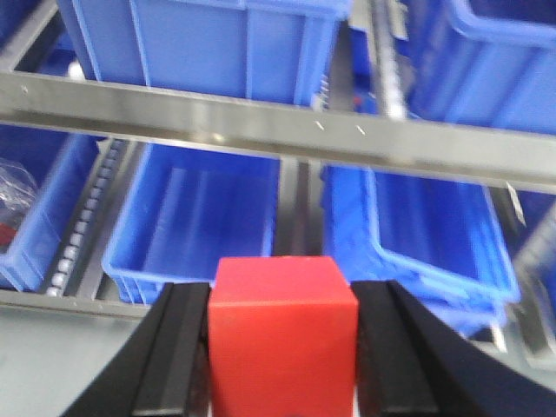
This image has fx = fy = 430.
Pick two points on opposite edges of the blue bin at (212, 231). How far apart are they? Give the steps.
Real span: about 32.9 cm
Edges: (118, 220), (272, 239)
Apparent span = sqrt((272 - 118)^2 + (239 - 220)^2) = 155 px
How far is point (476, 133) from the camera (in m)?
0.591
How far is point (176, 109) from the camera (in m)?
0.597
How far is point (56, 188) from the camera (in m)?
0.999
